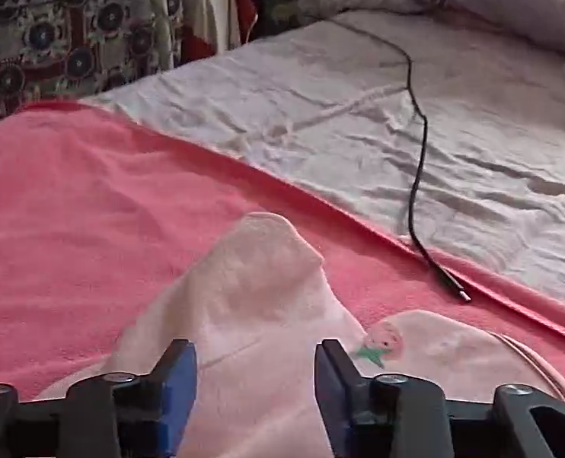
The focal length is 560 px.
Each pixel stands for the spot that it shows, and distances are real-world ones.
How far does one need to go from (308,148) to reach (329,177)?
5.4 cm

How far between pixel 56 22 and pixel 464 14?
996 millimetres

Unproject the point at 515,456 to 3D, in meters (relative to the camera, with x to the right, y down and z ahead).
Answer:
(0.034, 0.033, 0.074)

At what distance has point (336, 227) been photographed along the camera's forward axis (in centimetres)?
37.8

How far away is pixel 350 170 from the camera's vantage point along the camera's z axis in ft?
1.511

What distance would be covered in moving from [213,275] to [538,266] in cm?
23.7

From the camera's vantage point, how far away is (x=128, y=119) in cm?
49.1

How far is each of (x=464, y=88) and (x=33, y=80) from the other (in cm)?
111.2

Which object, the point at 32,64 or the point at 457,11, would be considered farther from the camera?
the point at 32,64

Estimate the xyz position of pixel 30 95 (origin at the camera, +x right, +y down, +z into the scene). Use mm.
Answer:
(-640, -340, 1328)

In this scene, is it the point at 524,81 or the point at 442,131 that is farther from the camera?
the point at 524,81

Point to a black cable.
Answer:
(422, 150)

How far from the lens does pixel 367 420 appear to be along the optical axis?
0.319 ft

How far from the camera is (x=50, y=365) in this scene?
263 mm

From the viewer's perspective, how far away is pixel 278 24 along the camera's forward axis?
1828 millimetres

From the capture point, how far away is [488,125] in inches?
21.53

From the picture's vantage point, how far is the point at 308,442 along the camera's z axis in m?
0.182

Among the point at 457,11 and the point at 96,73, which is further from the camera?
the point at 96,73
